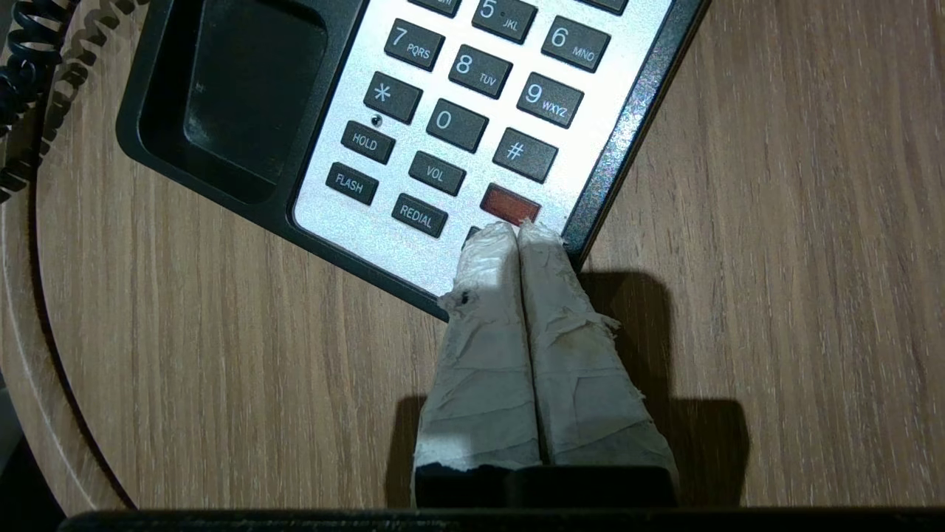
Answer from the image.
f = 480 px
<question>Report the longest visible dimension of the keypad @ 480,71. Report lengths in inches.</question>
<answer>I'd put the keypad @ 480,71 at 0.6 inches.</answer>
